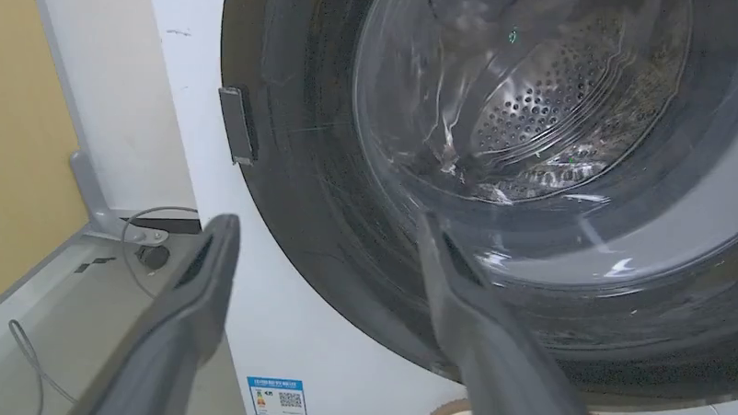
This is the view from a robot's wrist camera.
How far is the point at <730, 247> from me, looking through this camera, in inches? Roughly is fine. Just the number.
Answer: 16
Measure how far the point at <49, 31> and the point at <657, 301> are from each other. I need it in inches. Roughly is fine. Just the number.
Answer: 44
depth from camera for the point at <594, 214>
I need it in inches. Roughly is fine. Just the number.
Answer: 17
Estimate how far from the lens the point at <165, 116> is. I need it in inches. Roughly is fine. Just the number.
Answer: 38
